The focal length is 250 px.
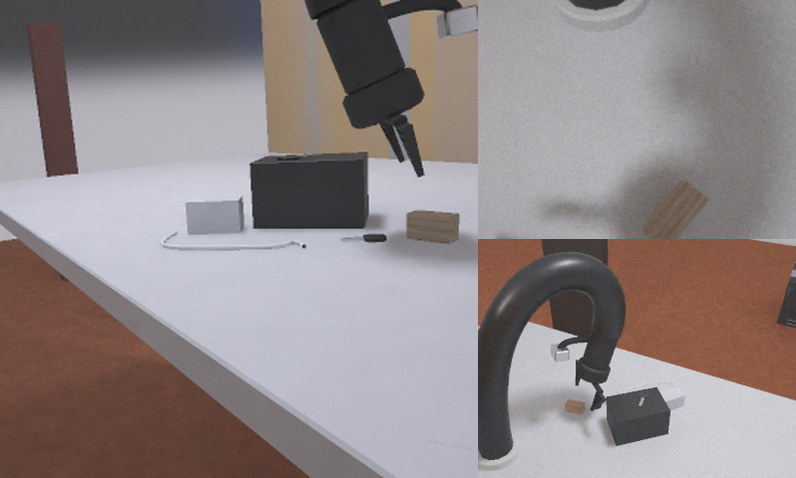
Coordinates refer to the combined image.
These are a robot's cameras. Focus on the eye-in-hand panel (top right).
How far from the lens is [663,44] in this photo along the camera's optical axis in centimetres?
20.8

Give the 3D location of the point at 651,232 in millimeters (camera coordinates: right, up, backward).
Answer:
(10, -73, -151)

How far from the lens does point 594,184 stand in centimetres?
18.2

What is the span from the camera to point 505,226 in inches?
6.78

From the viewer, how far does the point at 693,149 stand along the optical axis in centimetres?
19.0

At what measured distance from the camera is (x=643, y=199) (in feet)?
0.593

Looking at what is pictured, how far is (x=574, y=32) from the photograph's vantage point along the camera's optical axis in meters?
0.210

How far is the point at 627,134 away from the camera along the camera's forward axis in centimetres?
19.1

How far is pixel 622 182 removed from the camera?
18.3 cm

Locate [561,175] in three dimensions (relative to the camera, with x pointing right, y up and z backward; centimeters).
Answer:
(-5.8, -4.3, -18.3)

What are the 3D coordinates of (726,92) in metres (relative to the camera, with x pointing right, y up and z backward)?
(0.075, 0.023, -0.200)

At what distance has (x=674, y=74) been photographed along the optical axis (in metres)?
0.202
